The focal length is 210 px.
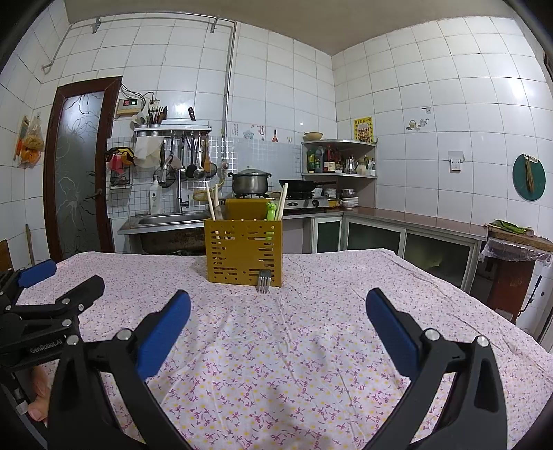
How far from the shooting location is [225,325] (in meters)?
0.273

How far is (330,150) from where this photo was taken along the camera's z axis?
1.882 meters

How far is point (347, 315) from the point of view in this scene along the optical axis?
0.292 m

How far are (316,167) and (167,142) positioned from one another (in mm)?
1360

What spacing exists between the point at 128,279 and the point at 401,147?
6.807ft

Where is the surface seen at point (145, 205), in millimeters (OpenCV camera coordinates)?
(-971, -163, 1348)

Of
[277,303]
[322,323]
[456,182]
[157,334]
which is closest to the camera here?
[157,334]

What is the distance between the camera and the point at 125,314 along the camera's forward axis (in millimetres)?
257

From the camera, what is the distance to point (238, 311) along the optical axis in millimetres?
309

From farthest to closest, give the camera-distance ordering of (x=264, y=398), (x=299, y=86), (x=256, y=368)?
(x=299, y=86) → (x=256, y=368) → (x=264, y=398)

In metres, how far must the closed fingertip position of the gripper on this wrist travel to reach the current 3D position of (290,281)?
0.299

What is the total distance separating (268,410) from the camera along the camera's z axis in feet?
0.454

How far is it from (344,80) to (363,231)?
1832 millimetres

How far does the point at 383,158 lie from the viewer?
5.855 ft

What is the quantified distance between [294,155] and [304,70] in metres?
1.052

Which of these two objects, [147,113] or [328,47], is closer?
[147,113]

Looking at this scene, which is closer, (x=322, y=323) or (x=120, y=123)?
(x=322, y=323)

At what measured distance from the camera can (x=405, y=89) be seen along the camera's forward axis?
139.9cm

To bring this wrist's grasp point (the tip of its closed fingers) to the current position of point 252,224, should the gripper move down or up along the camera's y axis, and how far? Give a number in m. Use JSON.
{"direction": "up", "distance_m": 0.042}

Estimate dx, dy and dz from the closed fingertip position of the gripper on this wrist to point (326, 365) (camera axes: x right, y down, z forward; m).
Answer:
(0.054, 0.116, 0.067)

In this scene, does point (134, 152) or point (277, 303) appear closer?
point (277, 303)

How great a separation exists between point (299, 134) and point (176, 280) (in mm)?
1924

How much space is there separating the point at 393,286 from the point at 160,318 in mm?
416

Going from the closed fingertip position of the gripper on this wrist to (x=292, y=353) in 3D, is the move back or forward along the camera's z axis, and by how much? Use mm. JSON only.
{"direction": "forward", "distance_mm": 88}

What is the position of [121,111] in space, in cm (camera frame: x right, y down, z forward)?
(-113.5, -84.7, 106.5)

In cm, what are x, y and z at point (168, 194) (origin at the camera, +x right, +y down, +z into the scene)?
(-79.3, -24.5, 139.9)

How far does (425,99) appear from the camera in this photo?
126.2 cm
